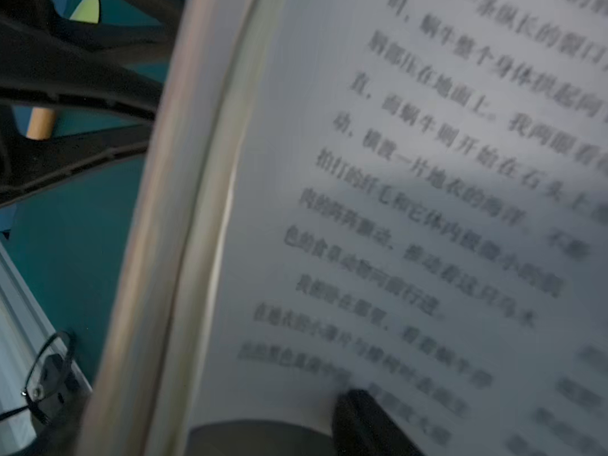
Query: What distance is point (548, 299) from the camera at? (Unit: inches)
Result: 5 inches.
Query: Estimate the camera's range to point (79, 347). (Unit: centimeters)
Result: 30 centimeters.
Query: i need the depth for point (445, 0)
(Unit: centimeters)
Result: About 9 centimeters.
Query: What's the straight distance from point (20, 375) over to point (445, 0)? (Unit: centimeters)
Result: ~47 centimeters
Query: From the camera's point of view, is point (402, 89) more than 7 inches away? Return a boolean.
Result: False
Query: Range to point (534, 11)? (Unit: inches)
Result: Looks like 4 inches.
